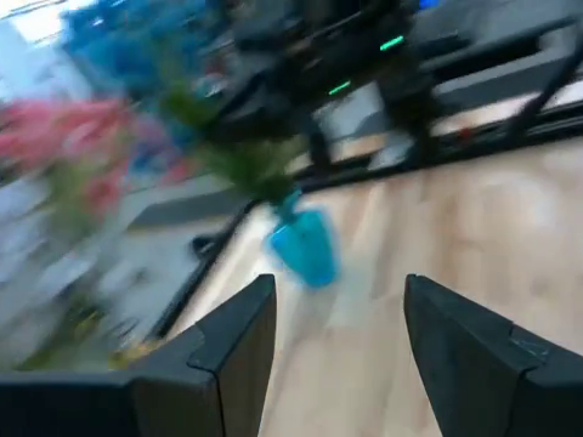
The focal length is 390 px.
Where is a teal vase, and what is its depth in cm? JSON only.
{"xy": [300, 242], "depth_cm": 50.6}
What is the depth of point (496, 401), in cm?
6.4
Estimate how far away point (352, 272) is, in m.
0.54
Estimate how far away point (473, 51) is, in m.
0.83
